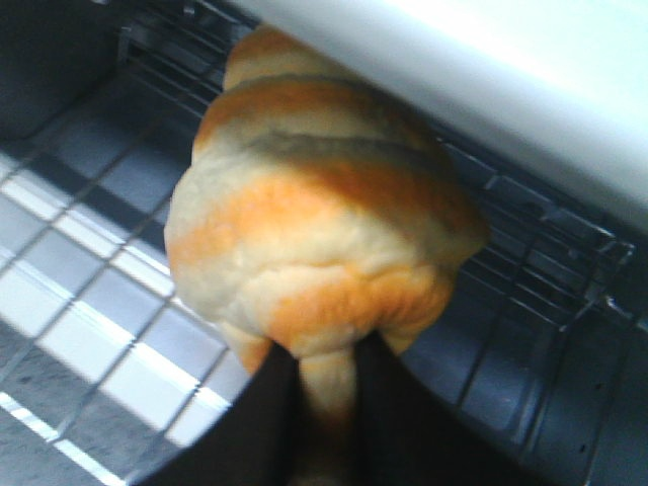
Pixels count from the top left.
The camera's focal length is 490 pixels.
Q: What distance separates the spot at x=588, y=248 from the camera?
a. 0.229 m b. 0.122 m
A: a. 0.229 m
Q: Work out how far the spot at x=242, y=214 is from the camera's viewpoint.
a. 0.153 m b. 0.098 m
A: b. 0.098 m
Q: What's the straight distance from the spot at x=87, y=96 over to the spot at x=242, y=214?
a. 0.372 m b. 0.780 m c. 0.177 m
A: c. 0.177 m
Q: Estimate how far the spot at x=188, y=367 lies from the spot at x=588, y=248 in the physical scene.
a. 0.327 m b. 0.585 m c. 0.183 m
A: c. 0.183 m
